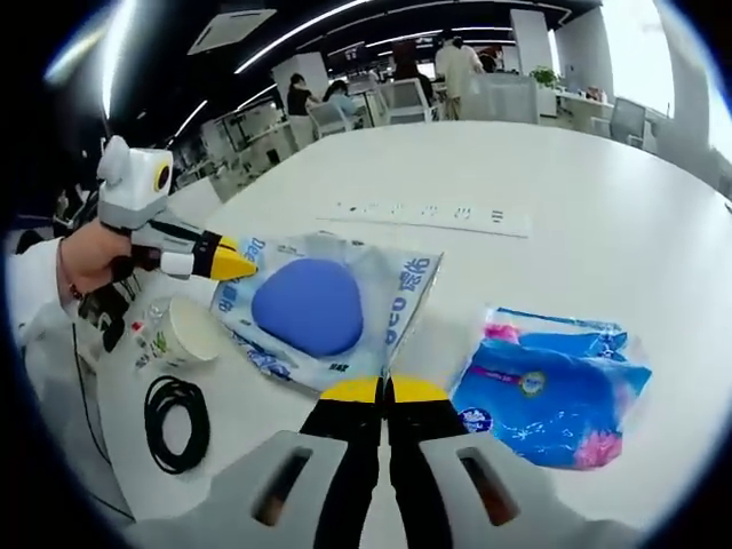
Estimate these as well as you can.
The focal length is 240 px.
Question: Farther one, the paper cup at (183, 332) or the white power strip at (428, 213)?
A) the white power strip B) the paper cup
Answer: A) the white power strip

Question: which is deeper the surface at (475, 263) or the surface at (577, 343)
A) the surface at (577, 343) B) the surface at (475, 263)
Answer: B) the surface at (475, 263)

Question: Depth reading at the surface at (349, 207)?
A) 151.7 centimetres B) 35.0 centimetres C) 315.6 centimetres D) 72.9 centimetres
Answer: B) 35.0 centimetres

